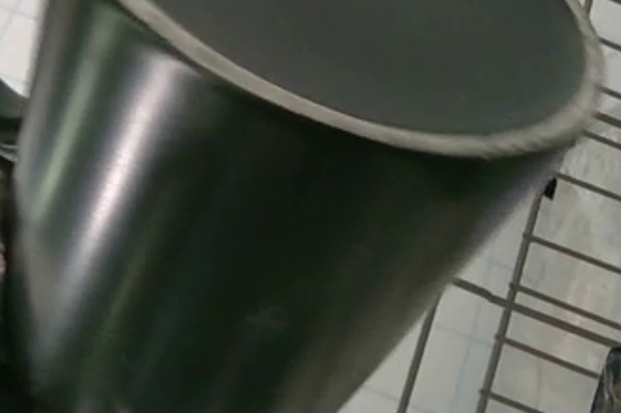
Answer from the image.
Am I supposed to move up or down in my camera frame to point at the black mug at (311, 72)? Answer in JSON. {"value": "up"}
